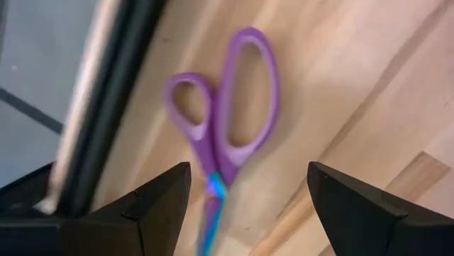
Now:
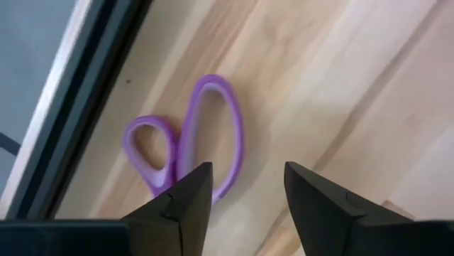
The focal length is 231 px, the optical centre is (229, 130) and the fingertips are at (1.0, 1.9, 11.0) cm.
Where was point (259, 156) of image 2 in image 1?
[293, 110]
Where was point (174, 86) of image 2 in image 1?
[211, 40]
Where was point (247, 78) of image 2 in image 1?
[284, 30]
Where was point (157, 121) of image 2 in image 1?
[195, 77]
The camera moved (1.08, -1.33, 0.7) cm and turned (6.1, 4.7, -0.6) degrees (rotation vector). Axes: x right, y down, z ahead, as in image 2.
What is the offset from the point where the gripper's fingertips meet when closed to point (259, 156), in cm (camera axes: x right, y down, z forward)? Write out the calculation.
In image 1: (293, 110)
Lens distortion: small
Without the rotation = (293, 110) rotated by (-6.1, -4.7, 0.6) degrees = (273, 135)
Shift in y = 135 − 156 = -21 px
Pixels from centre = 135 − 130 = 5 px
Depth = (focal length × move down − pixels from centre × move ahead) ÷ shift = (231 × (-1.33) − 5 × 0.7) ÷ (-21) = (-307.23 − 3.5) ÷ (-21) = -310.73 ÷ (-21) = 14.8 cm
Right of the camera = (x − centre x) × depth ÷ focal length = (259 − 229) × 14.8 ÷ 231 = 1.9 cm
Down from the camera = (y − centre y) × depth ÷ focal length = (156 − 130) × 14.8 ÷ 231 = 1.7 cm
Offset = (right, down, depth) − fingertips = (1.9, 1.7, 14.8) − (1.0, 1.9, 11.0) = (0.9, -0.2, 3.8) cm
Between the fingers? no
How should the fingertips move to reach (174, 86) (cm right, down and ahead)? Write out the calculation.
In image 1: (211, 40)
Lens distortion: small
Without the rotation = (211, 40) rotated by (-6.1, -4.7, 0.6) degrees = (194, 66)
Shift in x = 194 − 174 = 20 px
Pixels from centre = 194 − 229 = -35 px
Depth = (focal length × move right − pixels from centre × move ahead) ÷ shift = (231 × 1.08 − (-35) × 0.7) ÷ 20 = (249.48 − (-24.5)) ÷ 20 = 273.98 ÷ 20 = 13.7 cm
Right of the camera = (x − centre x) × depth ÷ focal length = (174 − 229) × 13.7 ÷ 231 = -3.3 cm
Down from the camera = (y − centre y) × depth ÷ focal length = (86 − 130) × 13.7 ÷ 231 = -2.6 cm
Offset = (right, down, depth) − fingertips = (-3.3, -2.6, 13.7) − (1.0, 1.9, 11.0) = (-4.3, -4.5, 2.7) cm
Between the fingers? no
